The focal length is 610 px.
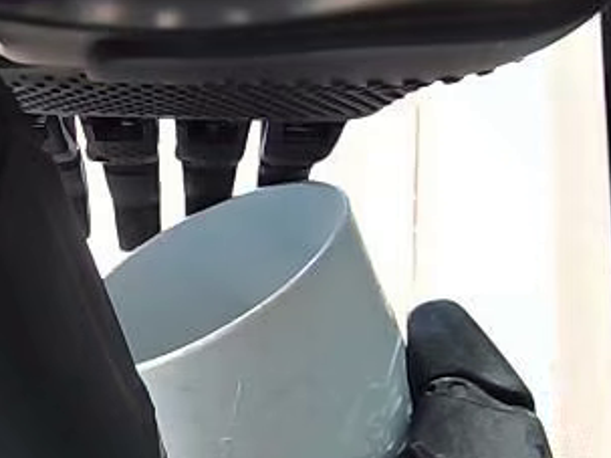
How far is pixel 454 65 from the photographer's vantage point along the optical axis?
69 mm

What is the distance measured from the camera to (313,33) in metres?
0.057

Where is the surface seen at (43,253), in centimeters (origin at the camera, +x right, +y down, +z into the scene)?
(-2.6, 0.2, 5.6)

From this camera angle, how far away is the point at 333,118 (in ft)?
0.320

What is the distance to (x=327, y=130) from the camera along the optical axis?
123mm

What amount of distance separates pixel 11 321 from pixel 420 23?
47 mm

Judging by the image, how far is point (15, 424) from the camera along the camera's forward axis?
5.5 cm

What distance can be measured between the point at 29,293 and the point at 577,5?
58 millimetres

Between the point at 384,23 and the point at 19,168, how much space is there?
0.121 feet

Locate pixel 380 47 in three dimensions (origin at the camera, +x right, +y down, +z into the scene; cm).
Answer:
(0.7, -1.8, 6.1)

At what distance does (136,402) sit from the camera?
0.240ft

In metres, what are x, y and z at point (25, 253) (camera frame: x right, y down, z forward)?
(-0.027, 0.002, 0.054)

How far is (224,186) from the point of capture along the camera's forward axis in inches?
5.72

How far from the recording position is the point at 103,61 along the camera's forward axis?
58 millimetres

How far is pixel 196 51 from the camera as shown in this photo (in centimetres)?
5.8
